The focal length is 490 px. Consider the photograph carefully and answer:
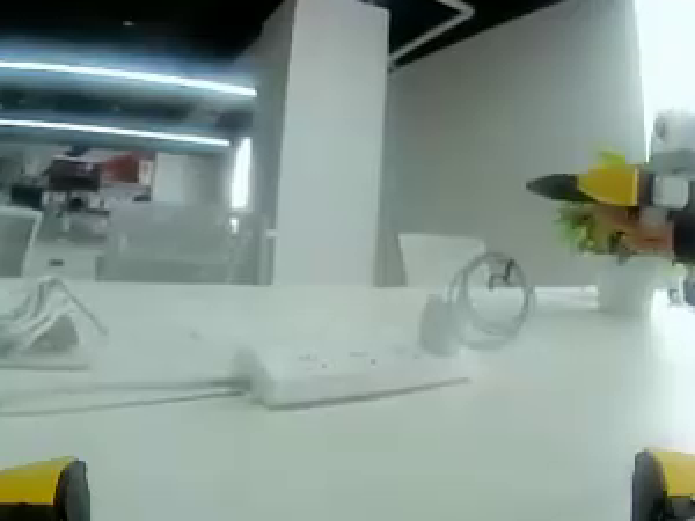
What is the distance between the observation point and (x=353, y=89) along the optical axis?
10.455ft

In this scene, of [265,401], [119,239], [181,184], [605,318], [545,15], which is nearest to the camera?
[265,401]

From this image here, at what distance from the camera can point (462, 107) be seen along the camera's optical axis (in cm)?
363.8

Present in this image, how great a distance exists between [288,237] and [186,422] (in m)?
2.800

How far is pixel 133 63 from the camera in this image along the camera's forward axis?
166.16 inches

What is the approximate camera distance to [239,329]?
0.611 meters

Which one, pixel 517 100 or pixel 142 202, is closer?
pixel 142 202

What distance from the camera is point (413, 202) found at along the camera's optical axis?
418.8 centimetres

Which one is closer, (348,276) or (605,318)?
(605,318)

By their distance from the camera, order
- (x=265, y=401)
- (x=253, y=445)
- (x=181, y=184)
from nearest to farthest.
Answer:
(x=253, y=445) → (x=265, y=401) → (x=181, y=184)

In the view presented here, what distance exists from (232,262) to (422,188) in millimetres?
3023

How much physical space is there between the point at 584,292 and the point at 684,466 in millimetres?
1586

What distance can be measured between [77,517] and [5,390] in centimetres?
26.3

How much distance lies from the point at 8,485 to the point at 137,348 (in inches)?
16.02

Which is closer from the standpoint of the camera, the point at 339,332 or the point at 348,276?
the point at 339,332

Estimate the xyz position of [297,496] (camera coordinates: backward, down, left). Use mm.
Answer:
(-212, 111, 23)

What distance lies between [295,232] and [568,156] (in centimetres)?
177.3

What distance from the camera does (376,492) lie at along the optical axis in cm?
22.2

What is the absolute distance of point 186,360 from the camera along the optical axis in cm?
43.8

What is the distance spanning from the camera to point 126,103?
4695mm

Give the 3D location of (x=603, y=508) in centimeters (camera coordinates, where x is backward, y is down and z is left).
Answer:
(-19.3, 12.2, -12.4)

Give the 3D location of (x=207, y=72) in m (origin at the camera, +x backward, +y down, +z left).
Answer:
(-4.490, -1.856, 1.402)

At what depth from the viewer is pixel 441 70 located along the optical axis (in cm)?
387.4
